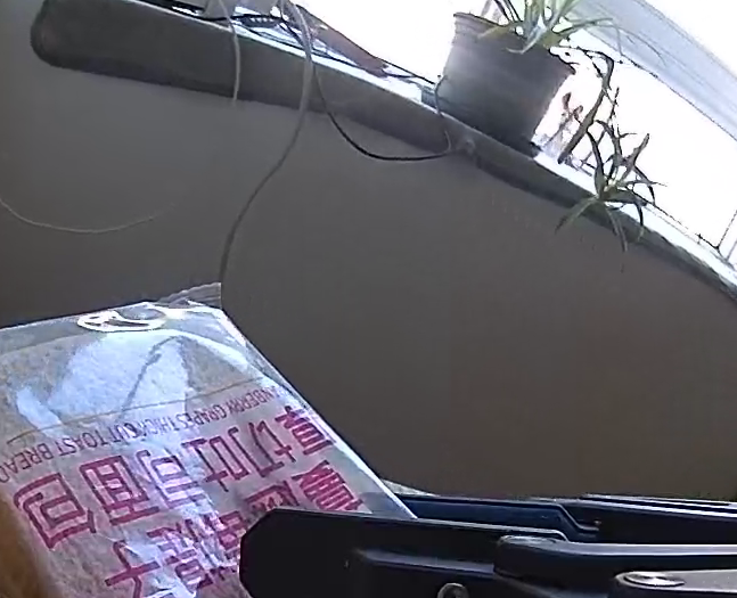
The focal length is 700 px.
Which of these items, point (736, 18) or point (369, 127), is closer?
point (369, 127)

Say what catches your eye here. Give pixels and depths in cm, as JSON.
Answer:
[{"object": "potted plant", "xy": [505, 72], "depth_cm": 69.8}]

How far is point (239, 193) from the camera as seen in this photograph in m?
0.655

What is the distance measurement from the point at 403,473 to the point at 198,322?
68.8cm

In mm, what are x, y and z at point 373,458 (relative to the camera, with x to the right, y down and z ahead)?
(7, 183, 799)

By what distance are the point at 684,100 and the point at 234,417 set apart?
170.7 centimetres

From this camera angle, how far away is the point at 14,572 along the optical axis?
97 mm

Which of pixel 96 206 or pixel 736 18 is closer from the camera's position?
pixel 96 206

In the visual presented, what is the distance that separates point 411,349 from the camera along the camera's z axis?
0.754 m

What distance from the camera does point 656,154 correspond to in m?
1.599

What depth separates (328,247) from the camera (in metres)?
0.692

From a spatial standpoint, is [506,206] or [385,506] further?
[506,206]

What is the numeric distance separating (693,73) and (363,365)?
1.267 meters

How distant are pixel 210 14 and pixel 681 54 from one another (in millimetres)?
1245

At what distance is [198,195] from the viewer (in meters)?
0.649

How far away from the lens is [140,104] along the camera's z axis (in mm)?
607

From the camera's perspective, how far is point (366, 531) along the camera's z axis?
101 millimetres

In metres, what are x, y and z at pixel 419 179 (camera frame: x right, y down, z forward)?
(0.052, -0.118, 0.685)
